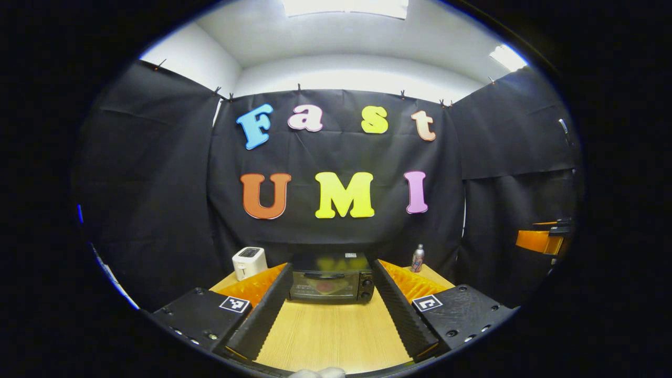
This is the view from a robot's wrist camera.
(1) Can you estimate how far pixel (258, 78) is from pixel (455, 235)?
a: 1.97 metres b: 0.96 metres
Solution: a
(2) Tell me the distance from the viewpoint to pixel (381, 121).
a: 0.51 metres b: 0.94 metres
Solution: b
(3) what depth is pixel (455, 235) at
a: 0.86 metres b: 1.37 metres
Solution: a
